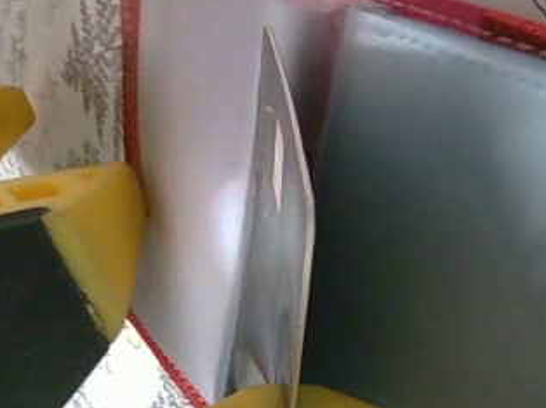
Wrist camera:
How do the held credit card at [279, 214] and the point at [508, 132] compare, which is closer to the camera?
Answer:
point at [508, 132]
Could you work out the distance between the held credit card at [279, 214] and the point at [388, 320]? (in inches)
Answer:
0.9
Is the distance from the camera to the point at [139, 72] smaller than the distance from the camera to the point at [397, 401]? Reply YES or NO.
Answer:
NO.
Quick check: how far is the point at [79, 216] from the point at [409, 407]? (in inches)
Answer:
3.0
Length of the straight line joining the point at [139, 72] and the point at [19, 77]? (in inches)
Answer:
4.8
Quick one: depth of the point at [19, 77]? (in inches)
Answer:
10.5
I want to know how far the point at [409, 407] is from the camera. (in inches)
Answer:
4.0
